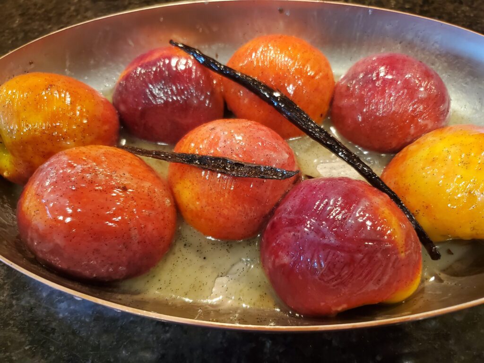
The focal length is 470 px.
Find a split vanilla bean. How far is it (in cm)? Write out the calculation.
Location: (311, 131)
Endpoints: (172, 40), (439, 253)
Apparent span = sqrt((439 - 172)**2 + (253 - 40)**2) = 342 px
Real span ~ 15.5 cm
Distance = focal length * real span / apparent span = 470 * 15.5 / 342 = 21.3 cm
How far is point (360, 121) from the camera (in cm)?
22.6
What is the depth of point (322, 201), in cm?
18.3
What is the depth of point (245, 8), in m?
0.275
